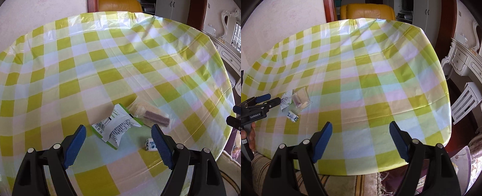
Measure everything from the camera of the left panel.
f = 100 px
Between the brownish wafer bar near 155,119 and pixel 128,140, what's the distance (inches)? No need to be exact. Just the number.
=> 2
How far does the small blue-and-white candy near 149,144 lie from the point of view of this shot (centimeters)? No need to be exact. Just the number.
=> 14
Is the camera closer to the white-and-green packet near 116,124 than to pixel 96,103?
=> Yes.
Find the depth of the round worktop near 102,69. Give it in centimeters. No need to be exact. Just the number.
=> 28
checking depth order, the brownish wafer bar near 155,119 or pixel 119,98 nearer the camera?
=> brownish wafer bar near 155,119
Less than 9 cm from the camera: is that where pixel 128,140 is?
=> No.
